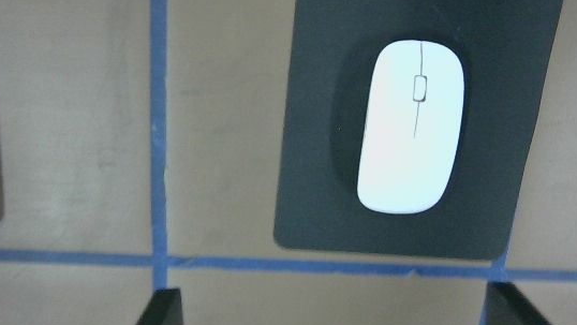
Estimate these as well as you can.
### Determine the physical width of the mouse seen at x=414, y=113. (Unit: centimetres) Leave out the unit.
5.8

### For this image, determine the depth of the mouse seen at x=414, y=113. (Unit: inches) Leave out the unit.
11.5

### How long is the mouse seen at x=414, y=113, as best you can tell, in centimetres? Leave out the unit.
11.0

